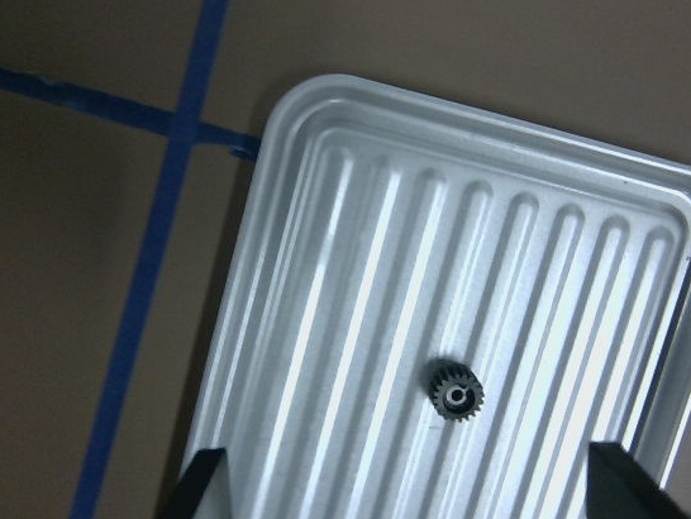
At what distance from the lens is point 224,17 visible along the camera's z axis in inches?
9.10

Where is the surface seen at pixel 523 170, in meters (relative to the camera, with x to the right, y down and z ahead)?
(0.074, -0.037, 0.241)

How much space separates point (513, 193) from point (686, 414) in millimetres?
121

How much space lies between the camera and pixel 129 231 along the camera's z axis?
0.242 meters

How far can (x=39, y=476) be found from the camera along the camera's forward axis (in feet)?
0.838

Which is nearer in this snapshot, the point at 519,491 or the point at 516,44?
the point at 516,44

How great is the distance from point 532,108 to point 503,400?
12.5cm

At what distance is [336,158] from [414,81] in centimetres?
4.5

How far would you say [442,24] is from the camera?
0.233 m

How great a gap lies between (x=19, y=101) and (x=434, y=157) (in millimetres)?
166

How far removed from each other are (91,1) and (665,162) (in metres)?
0.237

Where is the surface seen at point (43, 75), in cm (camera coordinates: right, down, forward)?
(-11.9, -7.2, 23.2)

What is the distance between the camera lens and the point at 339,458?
25.7 centimetres

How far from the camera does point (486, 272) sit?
24.7 cm

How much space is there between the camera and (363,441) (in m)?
0.256

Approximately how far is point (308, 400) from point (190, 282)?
70 mm

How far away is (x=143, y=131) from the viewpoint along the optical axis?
23.6 centimetres

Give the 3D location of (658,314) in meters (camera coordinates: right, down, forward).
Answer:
(0.135, 0.024, 0.252)

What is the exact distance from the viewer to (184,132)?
23.7 cm

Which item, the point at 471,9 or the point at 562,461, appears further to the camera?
the point at 562,461

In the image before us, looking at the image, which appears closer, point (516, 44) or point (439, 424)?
point (516, 44)
